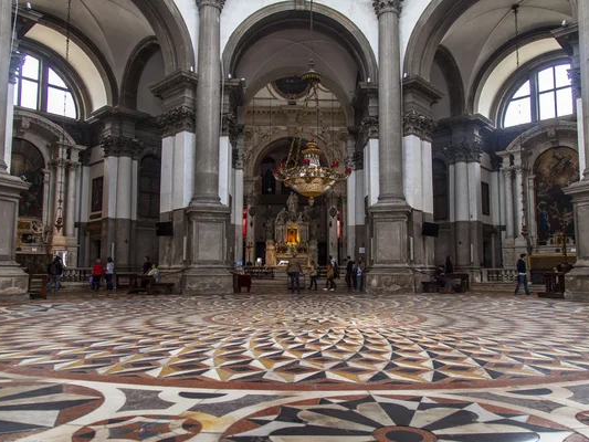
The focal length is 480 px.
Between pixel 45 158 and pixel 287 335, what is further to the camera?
pixel 45 158

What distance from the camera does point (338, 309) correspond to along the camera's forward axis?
9.67 m

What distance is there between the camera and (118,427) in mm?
2627

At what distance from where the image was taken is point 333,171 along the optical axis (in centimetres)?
1846

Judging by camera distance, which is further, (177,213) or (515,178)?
(515,178)

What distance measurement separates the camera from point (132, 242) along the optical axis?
21419mm

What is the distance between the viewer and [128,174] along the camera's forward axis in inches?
850

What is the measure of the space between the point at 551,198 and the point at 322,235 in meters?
19.1

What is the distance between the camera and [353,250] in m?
23.7

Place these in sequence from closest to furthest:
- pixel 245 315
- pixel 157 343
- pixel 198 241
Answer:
pixel 157 343
pixel 245 315
pixel 198 241

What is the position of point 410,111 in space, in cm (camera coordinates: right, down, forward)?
(397, -376, 1650)

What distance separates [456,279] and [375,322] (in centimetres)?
984

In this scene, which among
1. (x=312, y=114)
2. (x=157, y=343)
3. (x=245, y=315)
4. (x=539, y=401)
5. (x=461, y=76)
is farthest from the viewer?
(x=312, y=114)

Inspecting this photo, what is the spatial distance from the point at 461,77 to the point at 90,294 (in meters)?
18.0

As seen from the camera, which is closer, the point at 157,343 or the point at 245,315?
the point at 157,343

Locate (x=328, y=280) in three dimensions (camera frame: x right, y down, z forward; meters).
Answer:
(1.26, 2.18, 17.80)

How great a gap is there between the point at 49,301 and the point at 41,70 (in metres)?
15.1

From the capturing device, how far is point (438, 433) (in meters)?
2.53

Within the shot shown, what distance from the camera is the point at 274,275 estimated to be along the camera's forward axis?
26.2m

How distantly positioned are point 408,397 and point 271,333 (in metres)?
3.19

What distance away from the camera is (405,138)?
653 inches

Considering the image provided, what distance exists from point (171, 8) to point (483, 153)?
624 inches

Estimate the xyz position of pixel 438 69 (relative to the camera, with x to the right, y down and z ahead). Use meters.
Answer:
(6.59, -6.96, 22.10)
